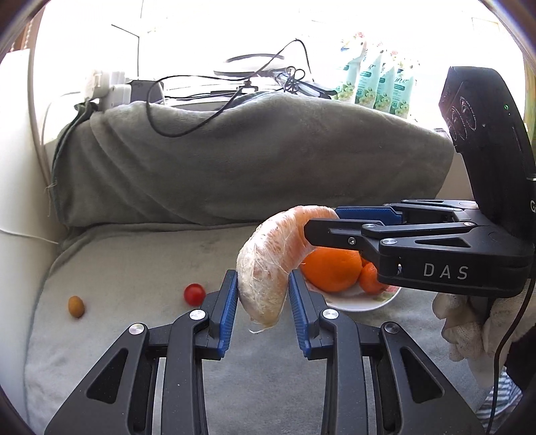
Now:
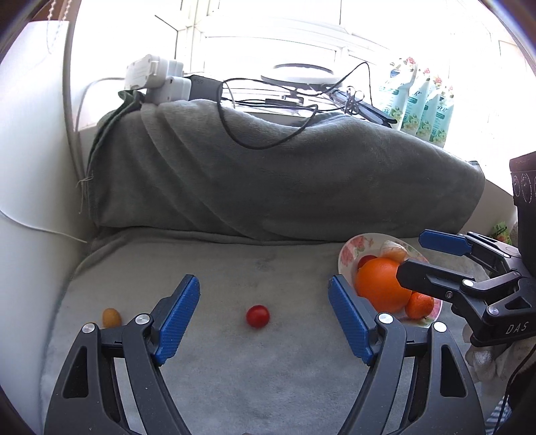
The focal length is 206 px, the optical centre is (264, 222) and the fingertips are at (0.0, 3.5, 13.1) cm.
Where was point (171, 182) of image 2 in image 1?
[119, 179]
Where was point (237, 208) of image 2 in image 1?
[178, 195]
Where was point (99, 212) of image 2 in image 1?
[65, 214]
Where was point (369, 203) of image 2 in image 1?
[312, 177]
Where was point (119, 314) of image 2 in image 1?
[81, 300]
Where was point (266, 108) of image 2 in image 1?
[200, 99]
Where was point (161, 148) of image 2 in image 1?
[107, 149]
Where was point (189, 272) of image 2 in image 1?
[140, 260]
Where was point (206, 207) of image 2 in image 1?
[151, 198]
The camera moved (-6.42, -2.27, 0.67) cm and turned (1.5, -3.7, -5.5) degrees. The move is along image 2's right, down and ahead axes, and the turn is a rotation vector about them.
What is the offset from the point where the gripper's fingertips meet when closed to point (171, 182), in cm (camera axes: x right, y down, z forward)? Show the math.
In image 1: (119, 179)
Lens distortion: too large to triangulate
Depth by eye ≈ 24.5 cm
Right of the camera ≈ -12.1 cm
Down from the camera ≈ -5.1 cm
From the fingertips = (right, down, depth) − fingertips = (-12.1, -5.1, 24.5) − (0.0, 3.5, 13.1) = (-12.1, -8.6, 11.4) cm
Would the fingertips close on that exact spot? no
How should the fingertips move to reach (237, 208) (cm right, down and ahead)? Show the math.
In image 1: (178, 195)
Lens distortion: too large to triangulate
Depth by eye ≈ 27.5 cm
Right of the camera = (x − centre x) × depth / focal length = (237 − 264) × 27.5 / 206 = -3.6 cm
Down from the camera = (y − centre y) × depth / focal length = (208 − 222) × 27.5 / 206 = -1.9 cm
From the fingertips = (right, down, depth) − fingertips = (-3.6, -1.9, 27.5) − (0.0, 3.5, 13.1) = (-3.6, -5.4, 14.4) cm
Would the fingertips close on that exact spot? no
